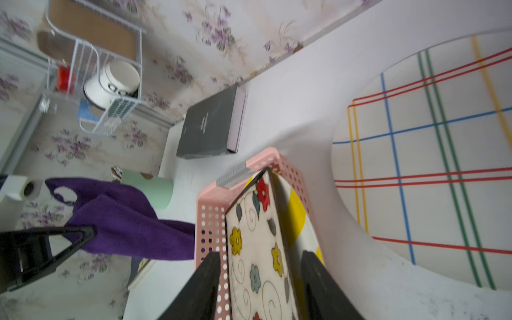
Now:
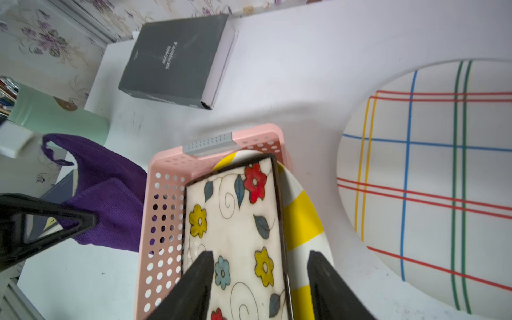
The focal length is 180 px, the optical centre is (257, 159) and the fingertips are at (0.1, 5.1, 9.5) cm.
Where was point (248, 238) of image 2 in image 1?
[266, 240]
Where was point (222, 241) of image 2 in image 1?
[252, 251]
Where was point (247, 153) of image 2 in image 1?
[257, 173]
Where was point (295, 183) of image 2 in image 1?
[286, 185]
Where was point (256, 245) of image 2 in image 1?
[271, 244]
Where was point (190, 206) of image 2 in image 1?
[230, 229]
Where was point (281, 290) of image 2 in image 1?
[287, 274]
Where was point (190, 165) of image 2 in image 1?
[225, 196]
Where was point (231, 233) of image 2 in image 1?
[256, 241]
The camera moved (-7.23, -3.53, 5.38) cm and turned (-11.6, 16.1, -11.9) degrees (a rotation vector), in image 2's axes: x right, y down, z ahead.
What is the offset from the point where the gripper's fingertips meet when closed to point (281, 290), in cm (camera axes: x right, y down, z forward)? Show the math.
Same point in image 1: (287, 274)
Lens distortion: small
Corrected for the turn = (287, 274) rotated by (11.6, -16.1, 11.9) degrees = (217, 227)
Disparity in x = 217 − 281 = -64 px
Pixels from centre = 217 − 257 = -40 px
Depth = (focal length × move right − pixels from centre × move ahead) ÷ disparity = (180 × (-7.23) − (-40) × 5.38) ÷ (-64) = (-1301.4 − (-215.2)) ÷ (-64) = -1086.2 ÷ (-64) = 17.0 cm
Right of the camera ≈ 2.2 cm
Down from the camera ≈ 11.7 cm
Offset = (right, down, depth) − fingertips = (2.2, 11.7, 17.0) − (0.1, 5.1, 9.5) = (2.1, 6.6, 7.5) cm
Between the fingers? no
